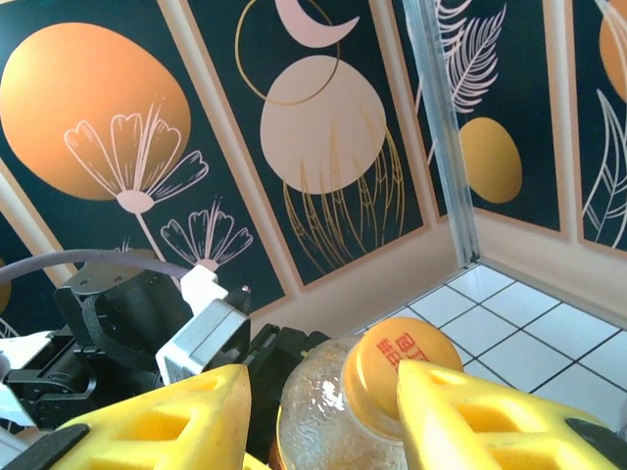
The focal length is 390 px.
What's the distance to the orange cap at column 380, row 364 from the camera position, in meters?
approx. 0.101 meters
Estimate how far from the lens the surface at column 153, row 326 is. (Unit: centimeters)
approx. 25.9 centimeters
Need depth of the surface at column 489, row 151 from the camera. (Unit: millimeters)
approx. 743 millimeters
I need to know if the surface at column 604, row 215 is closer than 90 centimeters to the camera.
yes
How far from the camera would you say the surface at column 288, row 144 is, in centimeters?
approx. 72.1 centimeters
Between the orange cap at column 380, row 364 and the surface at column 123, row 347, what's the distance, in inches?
approx. 8.4 inches
